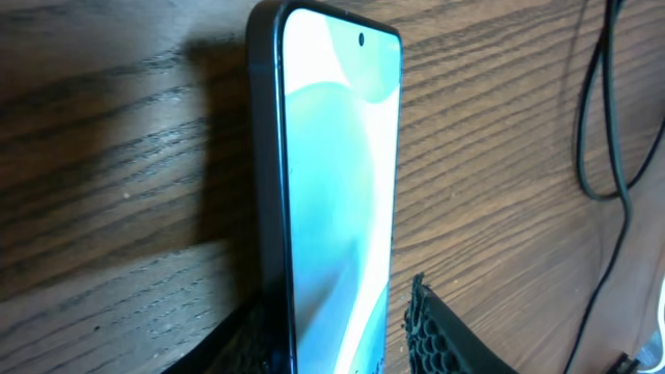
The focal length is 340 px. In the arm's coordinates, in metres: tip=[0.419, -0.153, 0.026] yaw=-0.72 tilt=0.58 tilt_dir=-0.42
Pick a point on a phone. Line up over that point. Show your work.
Phone: at (324, 53)
Spot straight below the gripper: (329, 306)
Gap right in the picture ~ -0.001 m
Gap up in the picture ~ 0.067 m
Picture right, in the arm's axes = (cos(yaw), sin(yaw)) = (cos(-0.72), sin(-0.72)) = (0.752, -0.659)
Picture up, in the arm's axes = (-sin(yaw), cos(yaw)) = (0.659, 0.752)
Move = gap right * picture right + gap up * picture up = -0.001 * (0.752, -0.659) + 0.067 * (0.659, 0.752) = (0.043, 0.051) m
Goal = tip + move = (0.419, -0.153) + (0.043, 0.051) = (0.462, -0.102) m
Distance to move = sqrt(0.043**2 + 0.051**2) = 0.067 m
Lined up already (within 0.02 m)? 0.067 >= 0.02, so no
